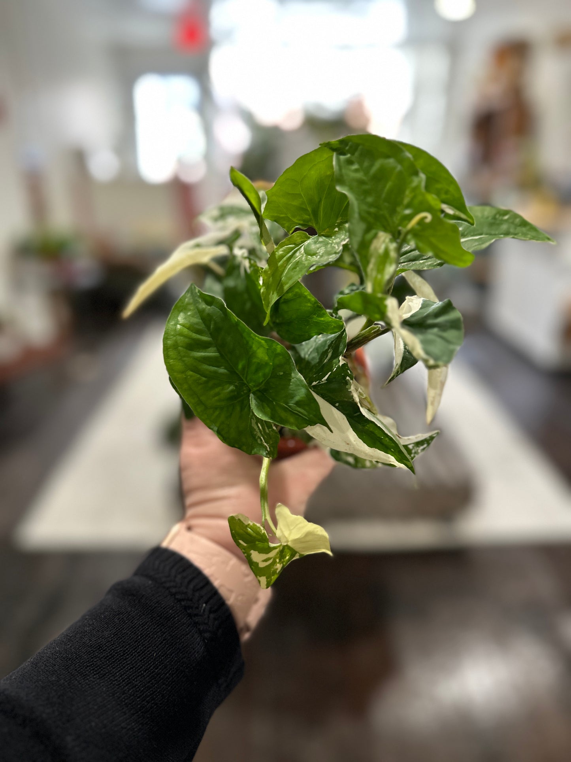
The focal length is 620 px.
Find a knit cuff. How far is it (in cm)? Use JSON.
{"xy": [200, 612], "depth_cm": 36.5}
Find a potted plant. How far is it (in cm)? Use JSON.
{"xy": [307, 344], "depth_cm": 31.9}
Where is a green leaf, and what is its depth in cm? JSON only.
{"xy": [234, 375], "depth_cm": 30.9}
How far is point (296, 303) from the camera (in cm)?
31.1
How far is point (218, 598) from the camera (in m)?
0.375
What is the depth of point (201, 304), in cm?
29.8
